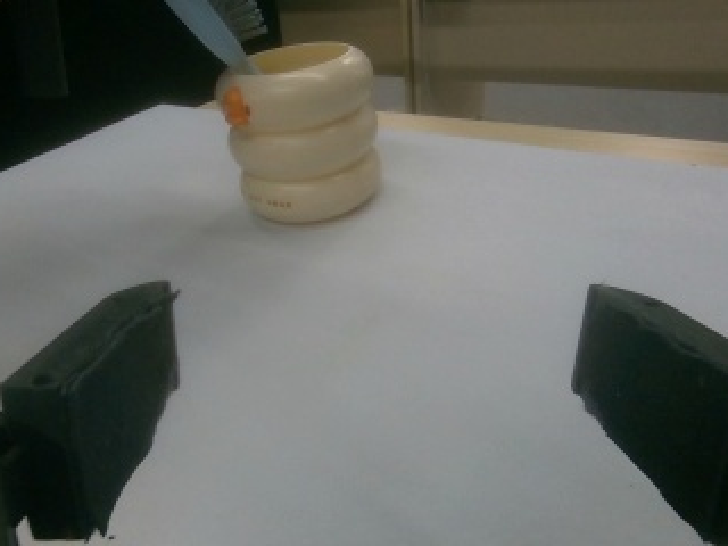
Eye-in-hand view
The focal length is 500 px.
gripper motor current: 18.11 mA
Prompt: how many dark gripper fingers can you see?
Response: two

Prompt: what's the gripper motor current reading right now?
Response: 18.11 mA

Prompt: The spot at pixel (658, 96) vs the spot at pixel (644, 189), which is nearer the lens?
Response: The spot at pixel (644, 189)

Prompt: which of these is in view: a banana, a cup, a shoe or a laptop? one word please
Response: cup

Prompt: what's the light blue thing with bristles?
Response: a brush

